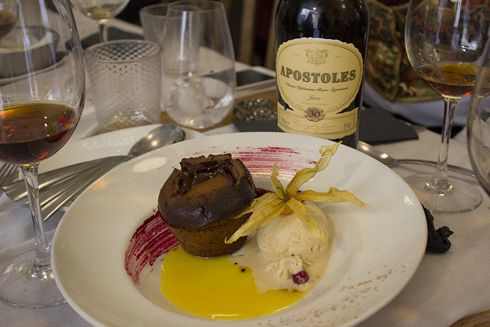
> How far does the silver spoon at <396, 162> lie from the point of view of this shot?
The silver spoon at <396, 162> sits about 0.586 m away.
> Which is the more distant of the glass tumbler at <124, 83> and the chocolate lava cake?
Farther: the glass tumbler
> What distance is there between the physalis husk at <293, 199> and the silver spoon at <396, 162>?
Looks like 0.172 m.
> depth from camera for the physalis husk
0.451 m, roughly.
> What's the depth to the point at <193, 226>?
0.443 m.
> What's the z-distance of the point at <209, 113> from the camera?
Approximately 0.698 m.
